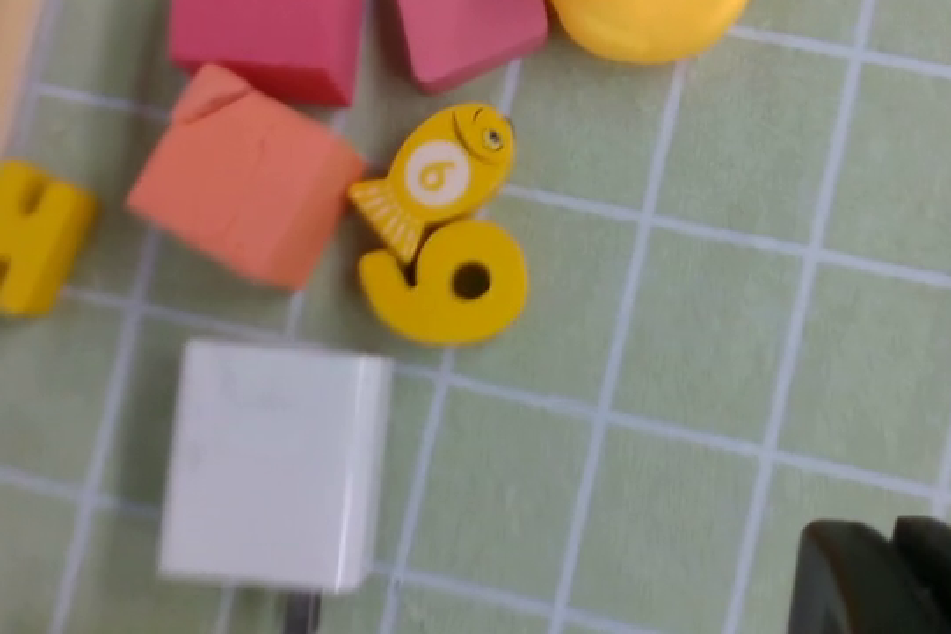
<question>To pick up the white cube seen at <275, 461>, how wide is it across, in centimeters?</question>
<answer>4.7 centimeters.</answer>
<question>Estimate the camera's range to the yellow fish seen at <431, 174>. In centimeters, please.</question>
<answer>25.4 centimeters.</answer>
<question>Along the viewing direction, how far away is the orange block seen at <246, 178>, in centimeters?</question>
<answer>23.3 centimeters.</answer>
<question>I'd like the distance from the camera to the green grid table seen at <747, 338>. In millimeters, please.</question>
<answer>260 millimeters.</answer>
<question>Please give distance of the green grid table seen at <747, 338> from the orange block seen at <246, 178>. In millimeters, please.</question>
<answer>124 millimeters.</answer>
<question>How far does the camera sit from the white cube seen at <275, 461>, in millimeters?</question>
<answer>240 millimeters.</answer>
